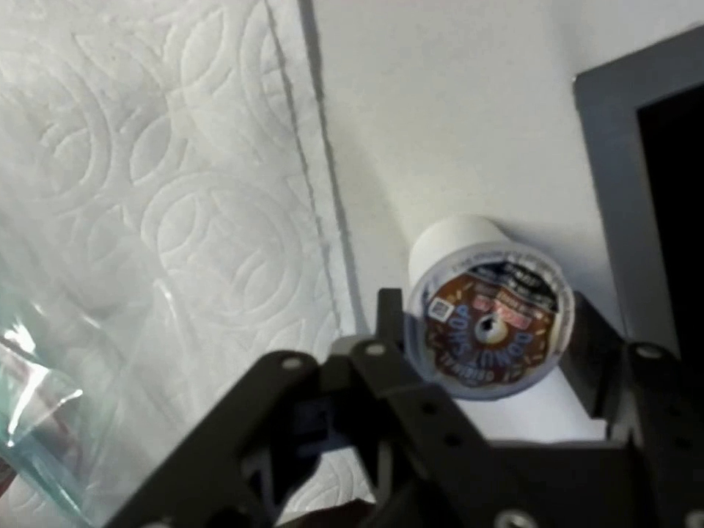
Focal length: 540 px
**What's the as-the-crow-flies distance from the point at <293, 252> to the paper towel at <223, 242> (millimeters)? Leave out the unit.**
25

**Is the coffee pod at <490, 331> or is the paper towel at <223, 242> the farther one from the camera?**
paper towel

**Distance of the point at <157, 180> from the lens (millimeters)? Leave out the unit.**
183

